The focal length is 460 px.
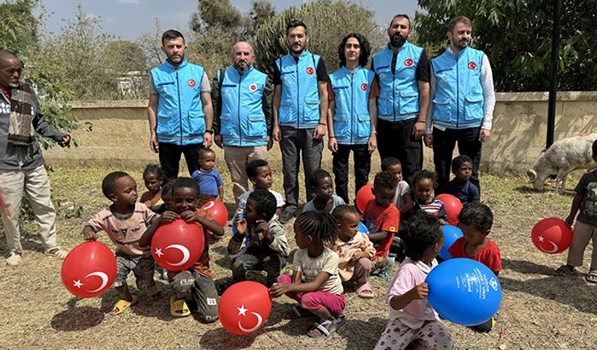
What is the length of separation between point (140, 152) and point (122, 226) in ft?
22.8

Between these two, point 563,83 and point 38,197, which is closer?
point 38,197

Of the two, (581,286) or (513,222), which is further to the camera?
(513,222)

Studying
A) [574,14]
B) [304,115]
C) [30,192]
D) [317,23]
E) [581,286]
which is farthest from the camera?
[317,23]

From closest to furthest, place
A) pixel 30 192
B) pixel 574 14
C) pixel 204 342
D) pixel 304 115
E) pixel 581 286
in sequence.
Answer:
pixel 204 342 → pixel 581 286 → pixel 30 192 → pixel 304 115 → pixel 574 14

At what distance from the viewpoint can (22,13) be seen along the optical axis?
5962 mm

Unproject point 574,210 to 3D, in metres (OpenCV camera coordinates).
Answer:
(2.44, 0.31, 4.08)

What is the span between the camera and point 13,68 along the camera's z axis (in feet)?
14.2

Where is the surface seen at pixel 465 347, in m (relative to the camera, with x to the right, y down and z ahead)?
(1.12, 1.16, 3.12)

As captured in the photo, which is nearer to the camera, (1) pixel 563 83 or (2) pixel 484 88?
(2) pixel 484 88

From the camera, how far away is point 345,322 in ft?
11.4

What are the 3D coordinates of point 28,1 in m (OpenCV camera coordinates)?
(-3.43, -2.21, 5.94)

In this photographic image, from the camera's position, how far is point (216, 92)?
570 cm

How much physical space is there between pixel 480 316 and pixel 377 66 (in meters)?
3.59

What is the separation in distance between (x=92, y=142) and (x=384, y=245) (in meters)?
8.27

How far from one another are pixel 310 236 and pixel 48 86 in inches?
175

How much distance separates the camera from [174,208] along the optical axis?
3.54 metres

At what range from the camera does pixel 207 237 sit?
12.0 feet

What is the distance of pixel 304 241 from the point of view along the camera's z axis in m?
3.15

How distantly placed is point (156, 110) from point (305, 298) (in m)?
3.36

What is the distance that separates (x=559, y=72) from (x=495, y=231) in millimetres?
6049

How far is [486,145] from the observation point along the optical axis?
879cm

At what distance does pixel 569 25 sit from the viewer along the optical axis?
9.48 meters
